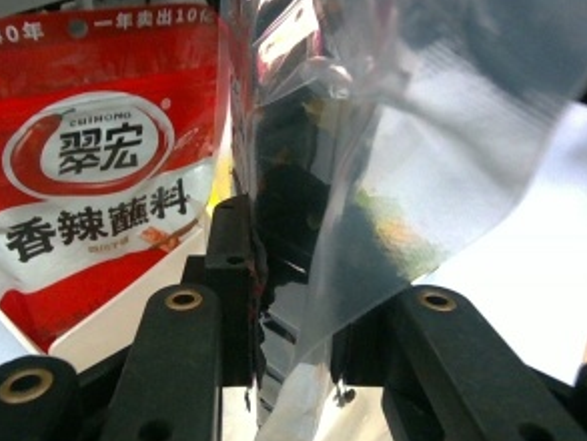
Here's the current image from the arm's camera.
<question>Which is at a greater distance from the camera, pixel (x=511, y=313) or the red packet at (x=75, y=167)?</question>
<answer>pixel (x=511, y=313)</answer>
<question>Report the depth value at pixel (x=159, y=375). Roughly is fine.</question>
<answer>approx. 6 cm</answer>
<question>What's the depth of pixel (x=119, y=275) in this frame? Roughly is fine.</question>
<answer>approx. 28 cm</answer>
